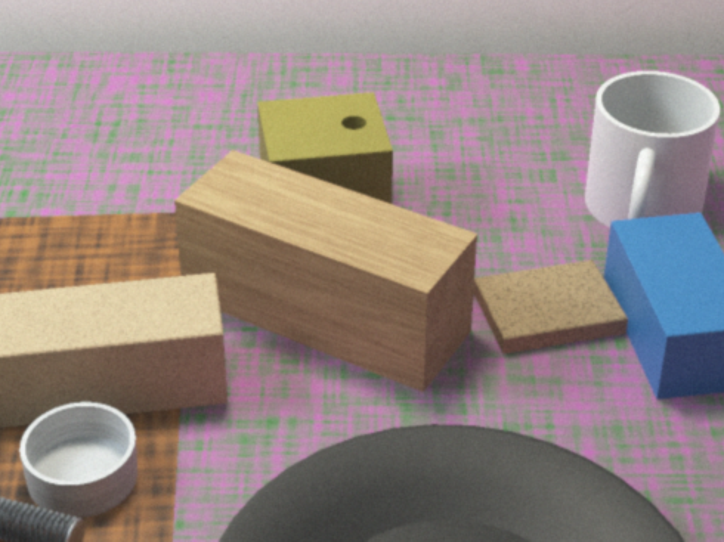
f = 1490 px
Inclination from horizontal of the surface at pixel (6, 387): 90°
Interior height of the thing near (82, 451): 0.022 meters
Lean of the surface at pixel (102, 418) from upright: 1°
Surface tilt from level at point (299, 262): 90°
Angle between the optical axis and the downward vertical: 51°
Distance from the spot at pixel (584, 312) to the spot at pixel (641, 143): 0.114 meters
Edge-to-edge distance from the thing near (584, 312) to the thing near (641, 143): 0.029 meters
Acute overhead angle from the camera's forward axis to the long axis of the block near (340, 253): 60°
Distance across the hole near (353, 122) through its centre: 0.016 meters
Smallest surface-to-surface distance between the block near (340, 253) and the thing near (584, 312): 0.011 meters
